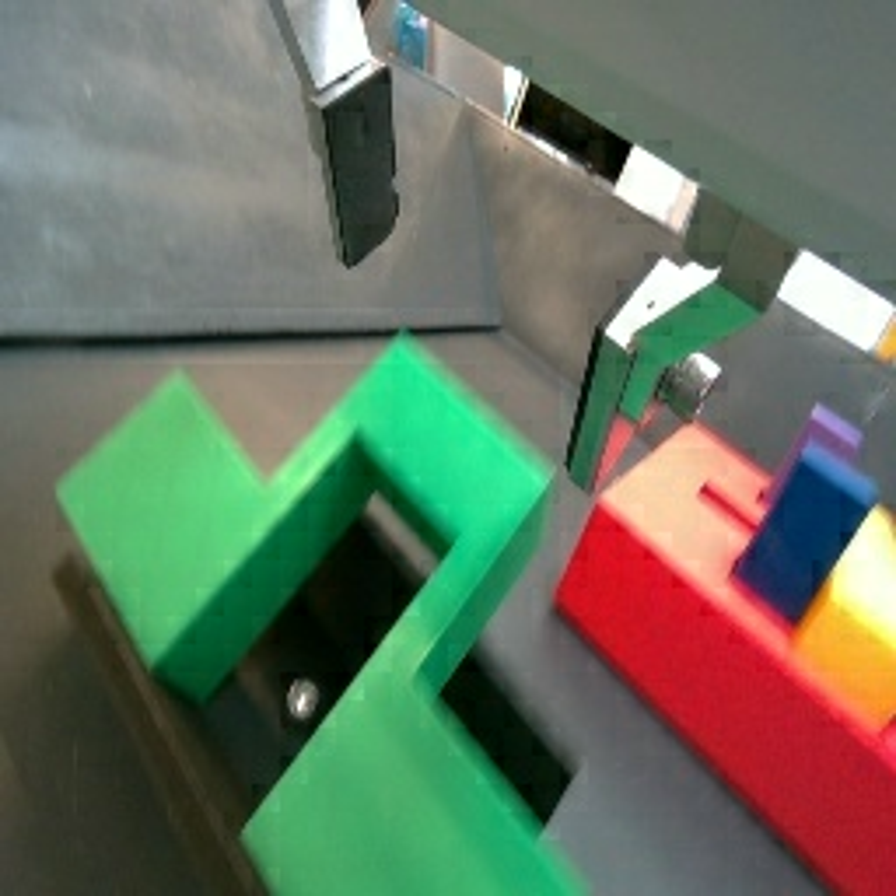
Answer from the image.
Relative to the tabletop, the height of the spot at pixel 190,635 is 3.6 cm.
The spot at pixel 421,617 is 6.5 cm above the tabletop.
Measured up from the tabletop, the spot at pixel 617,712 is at 0.0 cm.
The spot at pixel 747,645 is 4.9 cm above the tabletop.
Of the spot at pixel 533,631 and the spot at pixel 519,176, the spot at pixel 519,176 is higher.
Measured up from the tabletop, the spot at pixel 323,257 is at 3.6 cm.
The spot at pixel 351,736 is 4.8 cm above the tabletop.
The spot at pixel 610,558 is 3.8 cm above the tabletop.
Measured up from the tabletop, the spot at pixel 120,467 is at 4.2 cm.
